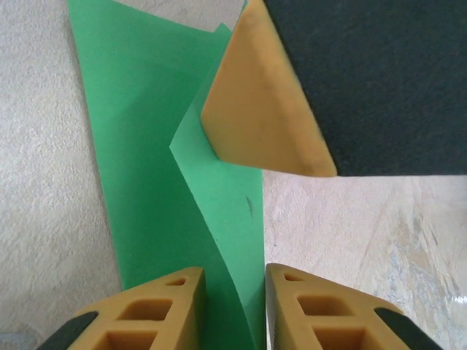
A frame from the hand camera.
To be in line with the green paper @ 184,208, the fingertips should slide 1.7 centimetres left.
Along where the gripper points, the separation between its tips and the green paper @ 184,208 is 1.7 centimetres.
